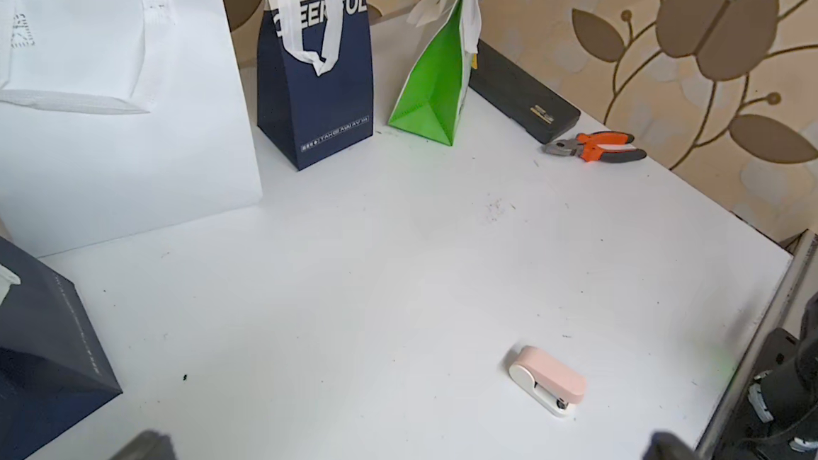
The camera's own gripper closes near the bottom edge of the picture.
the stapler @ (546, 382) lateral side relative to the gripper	Right
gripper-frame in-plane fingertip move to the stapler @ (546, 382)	125 millimeters to the right, 253 millimeters down
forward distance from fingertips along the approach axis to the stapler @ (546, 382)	247 millimeters
